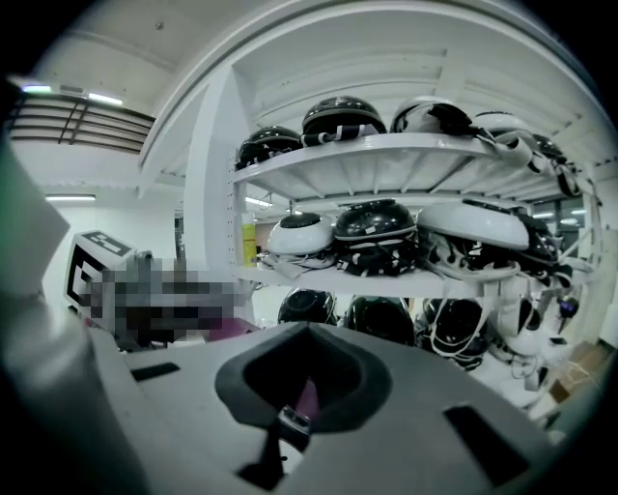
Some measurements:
estimated 3D distance, the spot at pixel column 409, row 174 to the spot at pixel column 184, row 211 = 107.9 cm
estimated depth of the spot at pixel column 215, row 138 = 49.8 cm
the spot at pixel column 409, row 174 or the spot at pixel column 420, row 149 farther away = The spot at pixel column 409, row 174
camera-to-spot at pixel column 184, row 211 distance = 56.7 cm
distance from camera to the spot at pixel column 201, row 221 = 51.1 cm
